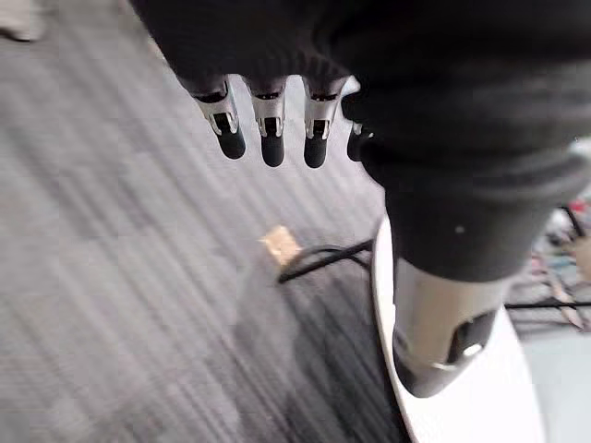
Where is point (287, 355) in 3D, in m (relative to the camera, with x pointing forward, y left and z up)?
(0.726, 0.041, -0.326)

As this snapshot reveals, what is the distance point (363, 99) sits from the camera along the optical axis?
0.061 m

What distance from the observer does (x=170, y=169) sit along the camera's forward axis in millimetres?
742

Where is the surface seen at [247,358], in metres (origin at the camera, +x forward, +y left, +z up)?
(0.666, 0.132, -0.306)

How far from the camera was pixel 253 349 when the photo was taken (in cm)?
68.3

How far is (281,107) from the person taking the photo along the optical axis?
0.484 ft

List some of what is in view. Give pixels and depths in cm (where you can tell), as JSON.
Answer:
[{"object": "grey striped floor", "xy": [110, 277], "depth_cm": 57.0}, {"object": "round white table", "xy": [480, 405]}]

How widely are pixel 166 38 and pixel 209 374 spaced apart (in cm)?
66.6

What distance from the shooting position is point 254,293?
740 mm

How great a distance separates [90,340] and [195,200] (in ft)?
1.240

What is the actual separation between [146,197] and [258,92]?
2.152ft

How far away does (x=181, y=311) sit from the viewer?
2.034ft

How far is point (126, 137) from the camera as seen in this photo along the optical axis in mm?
714

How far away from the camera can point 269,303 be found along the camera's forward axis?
75.1cm

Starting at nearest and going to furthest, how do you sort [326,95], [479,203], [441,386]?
[479,203]
[441,386]
[326,95]

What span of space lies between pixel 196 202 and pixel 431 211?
0.754 meters

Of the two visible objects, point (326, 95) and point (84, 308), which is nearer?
point (326, 95)

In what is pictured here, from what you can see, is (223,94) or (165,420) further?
(165,420)
